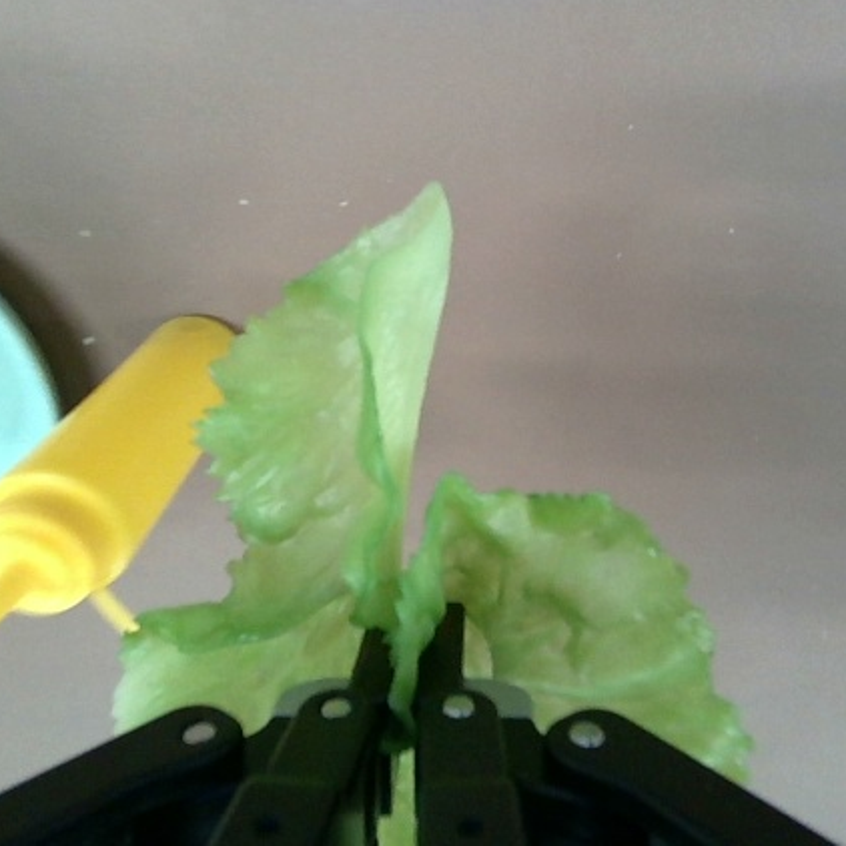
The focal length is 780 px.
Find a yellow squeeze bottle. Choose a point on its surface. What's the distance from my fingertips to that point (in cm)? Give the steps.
Where the fingertips would meet: pixel (420, 650), depth ≈ 16.4 cm
Yellow squeeze bottle: pixel (69, 516), depth ≈ 23.0 cm
Ahead = object depth − fingertip depth = 23.0 − 16.4 = 6.6 cm
Right of the fingertips ≈ -10.9 cm
Down from the fingertips ≈ -1.6 cm
Total distance = √(ahead² + right² + down²) = √(6.6² + (-10.9)² + (-1.6)²) = 12.8 cm
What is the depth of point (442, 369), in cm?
36.1
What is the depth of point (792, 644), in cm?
43.1
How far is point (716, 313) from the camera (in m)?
0.34
